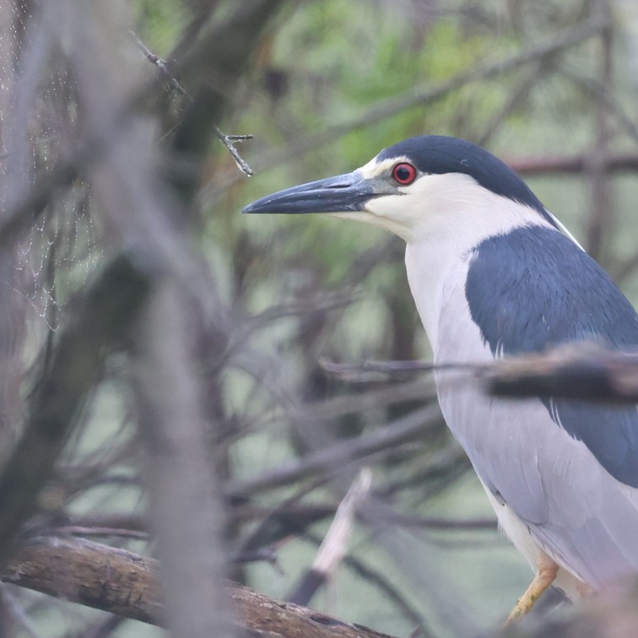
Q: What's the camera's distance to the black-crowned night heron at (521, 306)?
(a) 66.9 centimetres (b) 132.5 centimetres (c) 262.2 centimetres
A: (b) 132.5 centimetres
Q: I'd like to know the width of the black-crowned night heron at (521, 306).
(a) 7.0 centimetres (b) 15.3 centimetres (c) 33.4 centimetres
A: (b) 15.3 centimetres
